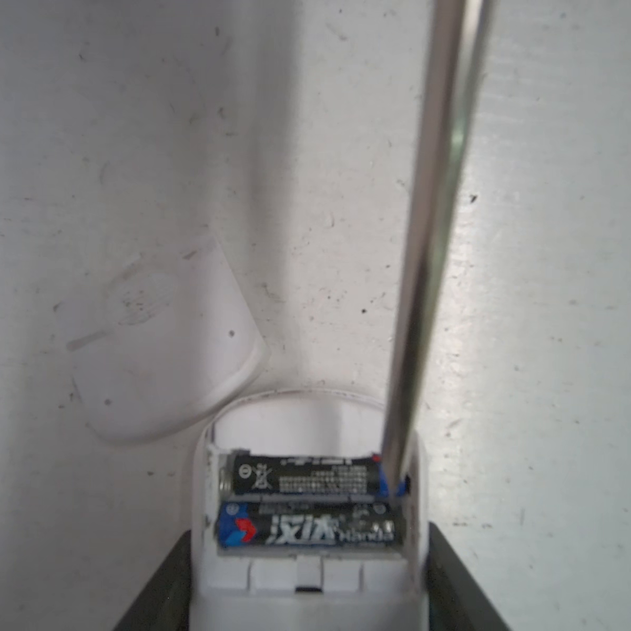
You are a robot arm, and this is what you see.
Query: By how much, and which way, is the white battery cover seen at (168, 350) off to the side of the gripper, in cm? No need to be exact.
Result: left by 3 centimeters
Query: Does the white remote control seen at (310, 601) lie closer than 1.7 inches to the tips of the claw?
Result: yes
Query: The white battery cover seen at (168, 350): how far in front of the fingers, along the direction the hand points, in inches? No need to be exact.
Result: 1 inch
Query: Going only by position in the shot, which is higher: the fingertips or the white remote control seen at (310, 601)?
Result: the fingertips
